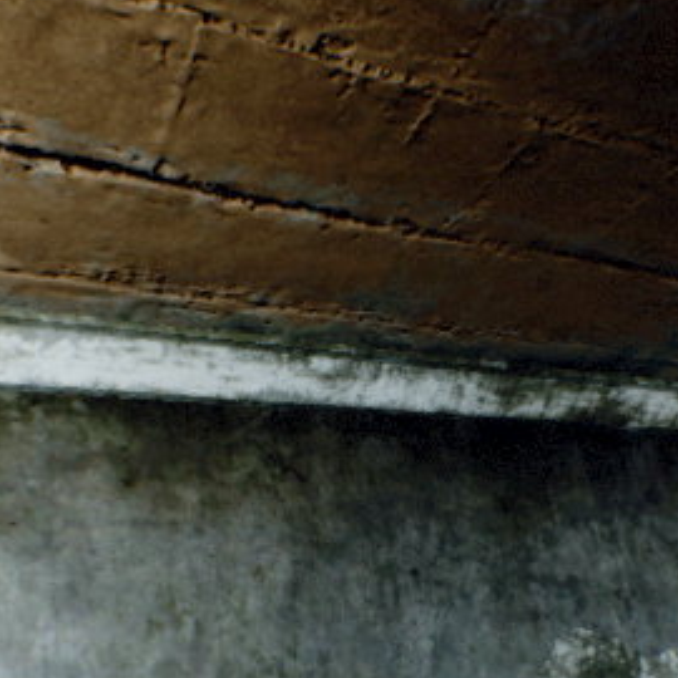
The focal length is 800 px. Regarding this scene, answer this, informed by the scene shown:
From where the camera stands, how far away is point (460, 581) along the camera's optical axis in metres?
1.97

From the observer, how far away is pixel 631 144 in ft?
4.73

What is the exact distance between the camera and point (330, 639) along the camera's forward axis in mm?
1749

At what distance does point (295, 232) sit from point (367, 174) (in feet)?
0.62

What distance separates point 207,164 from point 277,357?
0.63 m

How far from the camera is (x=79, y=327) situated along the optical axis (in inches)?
67.2

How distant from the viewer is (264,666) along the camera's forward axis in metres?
1.66

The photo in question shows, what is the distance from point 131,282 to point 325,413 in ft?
2.03

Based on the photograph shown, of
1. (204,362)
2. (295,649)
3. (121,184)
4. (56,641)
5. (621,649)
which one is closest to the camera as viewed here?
(121,184)

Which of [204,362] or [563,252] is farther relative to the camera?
[204,362]

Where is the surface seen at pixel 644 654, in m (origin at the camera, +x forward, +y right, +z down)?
(2.10, 0.87, 0.89)

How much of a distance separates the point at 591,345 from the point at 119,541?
128cm

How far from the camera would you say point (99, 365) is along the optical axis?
1767mm

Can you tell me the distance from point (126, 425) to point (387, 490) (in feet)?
2.13

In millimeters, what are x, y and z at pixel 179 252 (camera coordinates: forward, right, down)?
(1560, -284, -141)

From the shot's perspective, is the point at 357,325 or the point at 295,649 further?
the point at 357,325

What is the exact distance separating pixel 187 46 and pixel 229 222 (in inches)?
14.6

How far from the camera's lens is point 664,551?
7.60 ft

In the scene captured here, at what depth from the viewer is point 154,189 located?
141 centimetres

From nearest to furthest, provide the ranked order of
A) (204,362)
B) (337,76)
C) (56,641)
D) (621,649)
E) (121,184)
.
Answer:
(337,76) < (121,184) < (56,641) < (204,362) < (621,649)

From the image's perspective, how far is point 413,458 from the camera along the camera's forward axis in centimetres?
209

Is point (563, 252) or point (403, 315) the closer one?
point (563, 252)

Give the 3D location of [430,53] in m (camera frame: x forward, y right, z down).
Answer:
(1.23, 0.13, -0.38)
